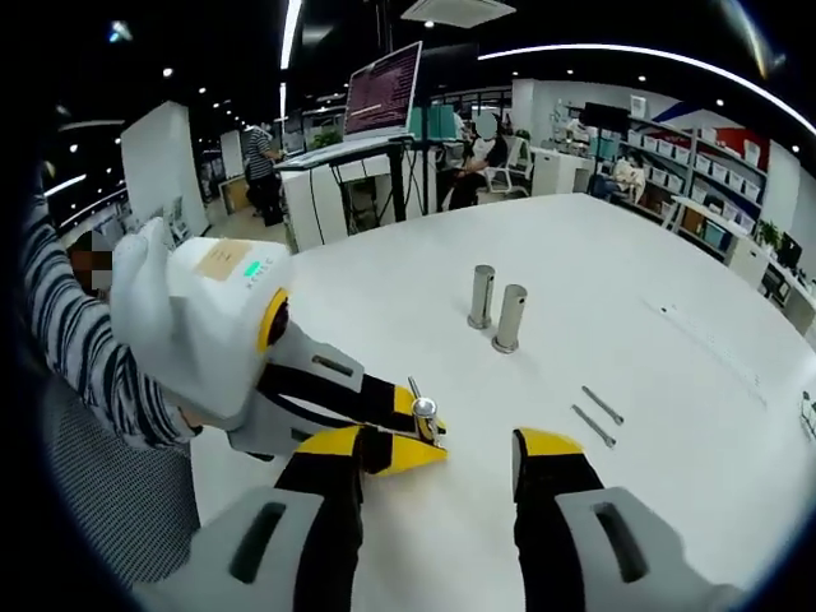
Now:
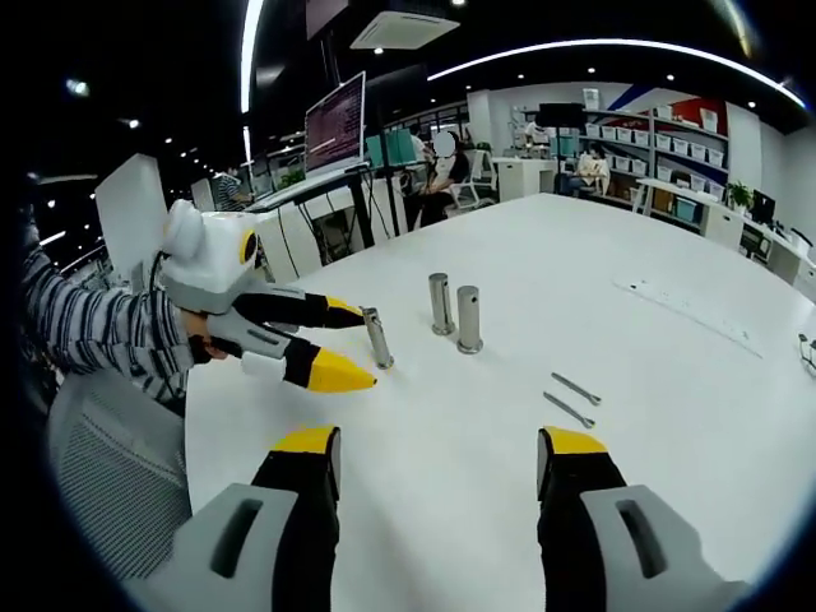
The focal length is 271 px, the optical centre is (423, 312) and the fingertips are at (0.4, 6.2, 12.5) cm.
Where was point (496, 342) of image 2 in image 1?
[530, 344]
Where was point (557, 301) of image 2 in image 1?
[592, 311]
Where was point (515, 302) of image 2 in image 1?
[551, 305]
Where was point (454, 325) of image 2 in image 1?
[491, 321]
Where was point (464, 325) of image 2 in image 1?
[504, 324]
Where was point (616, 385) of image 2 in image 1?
[638, 408]
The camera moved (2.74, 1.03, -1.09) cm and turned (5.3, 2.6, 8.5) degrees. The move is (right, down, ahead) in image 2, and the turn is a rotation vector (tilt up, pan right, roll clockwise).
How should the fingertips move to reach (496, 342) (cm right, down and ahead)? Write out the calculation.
Match in image 1: (530, 344)
Lens distortion: too large to triangulate
Depth ≈ 27.1 cm
Right of the camera ≈ 7.5 cm
Down from the camera ≈ 3.1 cm
From the fingertips = (right, down, depth) - fingertips = (7.5, 3.1, 27.1) - (0.4, 6.2, 12.5) = (7.1, -3.1, 14.6) cm
Between the fingers? no
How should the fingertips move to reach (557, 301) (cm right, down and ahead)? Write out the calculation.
Match in image 1: (592, 311)
Lens distortion: too large to triangulate
Depth ≈ 31.5 cm
Right of the camera ≈ 17.1 cm
Down from the camera ≈ -1.4 cm
From the fingertips = (right, down, depth) - fingertips = (17.1, -1.4, 31.5) - (0.4, 6.2, 12.5) = (16.7, -7.6, 19.0) cm
Between the fingers? no
